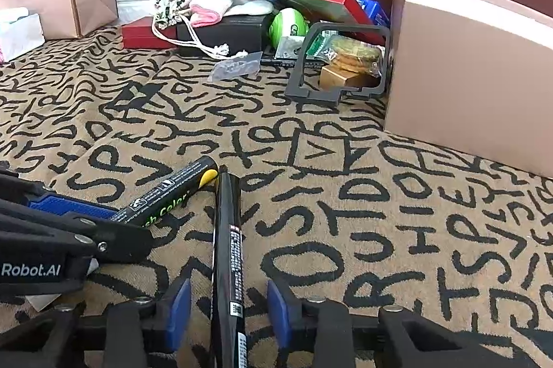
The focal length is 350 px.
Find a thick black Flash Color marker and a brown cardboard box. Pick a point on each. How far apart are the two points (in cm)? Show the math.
Thick black Flash Color marker: at (227, 312), depth ≈ 13.1 cm
Brown cardboard box: at (479, 61), depth ≈ 20.3 cm
Difference across the image ≈ 24.1 cm
Depth difference = 20.3 − 13.1 = 7.2 cm
Total distance = √(difference across the image² + depth difference²) = √(24.1² + 7.2²) = 25.2 cm
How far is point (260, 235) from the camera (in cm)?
19.4
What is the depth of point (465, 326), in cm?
14.3
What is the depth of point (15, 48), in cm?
46.6
